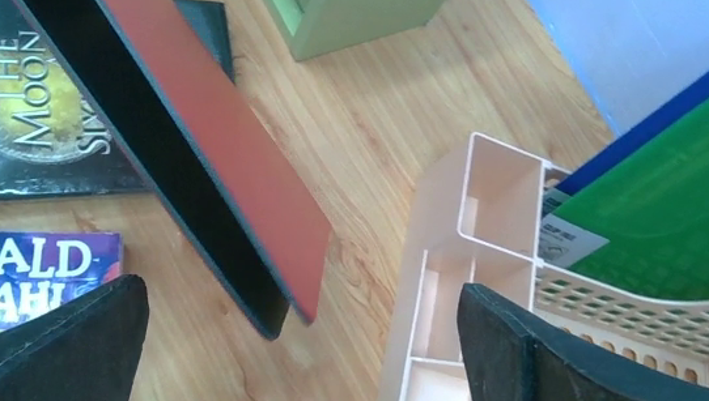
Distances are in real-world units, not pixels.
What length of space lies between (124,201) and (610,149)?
33.3cm

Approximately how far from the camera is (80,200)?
0.383 m

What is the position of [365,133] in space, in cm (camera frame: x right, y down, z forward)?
(0.9, -5.7, 49.1)

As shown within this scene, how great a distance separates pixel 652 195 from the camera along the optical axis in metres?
0.379

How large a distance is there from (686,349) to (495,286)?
224 millimetres

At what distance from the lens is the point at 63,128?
0.365 m

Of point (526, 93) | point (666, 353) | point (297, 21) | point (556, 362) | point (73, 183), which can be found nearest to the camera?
point (556, 362)

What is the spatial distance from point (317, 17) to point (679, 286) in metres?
0.367

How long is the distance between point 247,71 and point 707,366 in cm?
49.5

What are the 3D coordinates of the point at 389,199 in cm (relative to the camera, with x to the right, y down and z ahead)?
(2.8, -0.1, 47.6)

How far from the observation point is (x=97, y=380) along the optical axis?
11.4 cm

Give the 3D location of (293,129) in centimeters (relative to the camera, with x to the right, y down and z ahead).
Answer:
(-5.1, -5.8, 46.5)

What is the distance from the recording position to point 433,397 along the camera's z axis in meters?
0.405

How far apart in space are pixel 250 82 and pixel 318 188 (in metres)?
0.105

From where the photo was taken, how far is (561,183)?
41.2 cm

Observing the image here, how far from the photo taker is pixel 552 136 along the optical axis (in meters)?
0.572

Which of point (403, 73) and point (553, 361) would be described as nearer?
point (553, 361)

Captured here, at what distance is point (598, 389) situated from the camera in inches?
2.97

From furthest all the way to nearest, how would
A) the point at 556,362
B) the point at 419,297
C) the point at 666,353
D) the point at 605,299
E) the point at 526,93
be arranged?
the point at 526,93, the point at 666,353, the point at 605,299, the point at 419,297, the point at 556,362

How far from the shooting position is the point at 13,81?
0.359 meters

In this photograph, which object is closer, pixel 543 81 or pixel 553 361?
pixel 553 361

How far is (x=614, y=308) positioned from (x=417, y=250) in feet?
0.549

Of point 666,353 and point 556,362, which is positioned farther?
point 666,353
